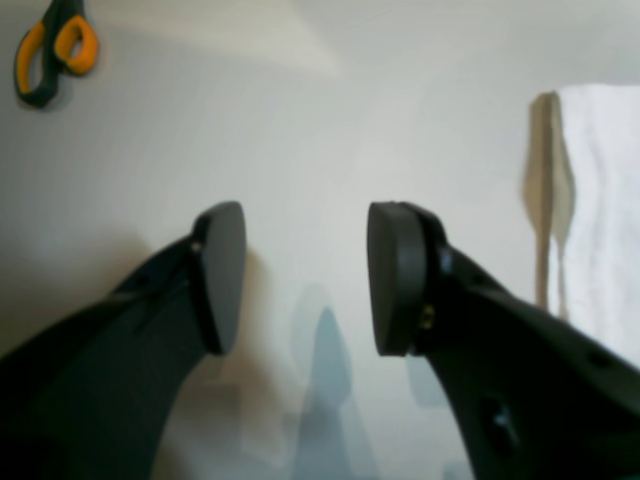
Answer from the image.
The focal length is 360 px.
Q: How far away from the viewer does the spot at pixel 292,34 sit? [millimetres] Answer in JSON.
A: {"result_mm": 239}
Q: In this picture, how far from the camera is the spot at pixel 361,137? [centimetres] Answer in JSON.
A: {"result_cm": 20.2}
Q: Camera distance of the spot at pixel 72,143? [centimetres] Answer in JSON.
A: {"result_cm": 27.8}
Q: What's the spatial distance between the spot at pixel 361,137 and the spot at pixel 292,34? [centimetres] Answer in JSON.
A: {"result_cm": 9.6}
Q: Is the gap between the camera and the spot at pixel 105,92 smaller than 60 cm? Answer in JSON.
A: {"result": true}
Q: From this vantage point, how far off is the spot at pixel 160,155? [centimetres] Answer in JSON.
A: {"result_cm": 24.9}
